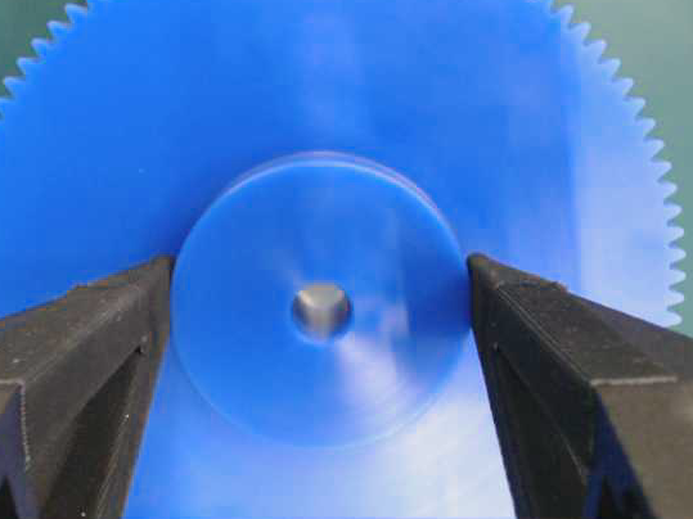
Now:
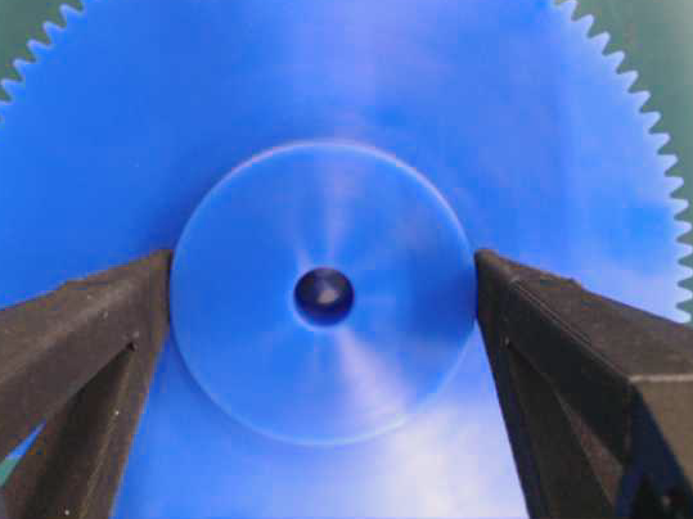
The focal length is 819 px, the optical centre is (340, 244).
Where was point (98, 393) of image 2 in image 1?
on the gripper
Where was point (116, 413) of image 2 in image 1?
moved
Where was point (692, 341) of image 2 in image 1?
on the gripper
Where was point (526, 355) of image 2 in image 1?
on the gripper
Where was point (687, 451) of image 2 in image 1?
on the gripper
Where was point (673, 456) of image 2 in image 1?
on the gripper
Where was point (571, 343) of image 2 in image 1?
on the gripper
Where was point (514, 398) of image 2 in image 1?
on the gripper
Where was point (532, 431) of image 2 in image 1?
on the gripper
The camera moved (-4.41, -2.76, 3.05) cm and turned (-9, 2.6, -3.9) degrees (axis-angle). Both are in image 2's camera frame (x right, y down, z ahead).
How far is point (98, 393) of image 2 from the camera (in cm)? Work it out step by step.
Match in image 1: it moves with the camera, so can't triangulate
Depth ≈ 14.0 cm
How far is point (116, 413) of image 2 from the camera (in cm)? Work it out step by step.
Match in image 1: it moved, so can't triangulate
Depth ≈ 14.2 cm
